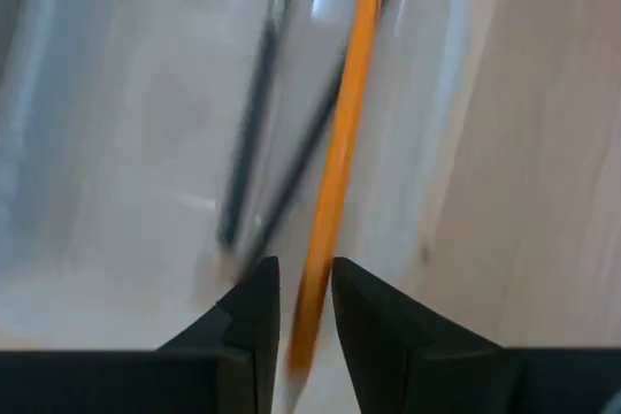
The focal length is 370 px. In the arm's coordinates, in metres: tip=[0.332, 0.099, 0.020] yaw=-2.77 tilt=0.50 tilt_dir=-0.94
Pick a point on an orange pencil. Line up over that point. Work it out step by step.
Orange pencil: pixel (330, 205)
Spot straight below the gripper: (307, 275)
Error right in the image ≈ 0.008 m
Error up in the image ≈ 0.020 m
Image right, in the arm's axes = (cos(yaw), sin(yaw)) = (cos(-2.77), sin(-2.77)) = (-0.932, -0.363)
Image up, in the arm's axes = (-sin(yaw), cos(yaw)) = (0.363, -0.932)
Move = error right · image right + error up · image up = 0.008 · (-0.932, -0.363) + 0.020 · (0.363, -0.932) = (0.000, -0.022) m
Target = tip + move = (0.332, 0.099) + (0.000, -0.022) = (0.332, 0.077) m
Distance to move = √(0.000² + (-0.022)²) = 0.022 m
Lined up before moving (within 0.02 m)? 0.022 ≥ 0.02, so no
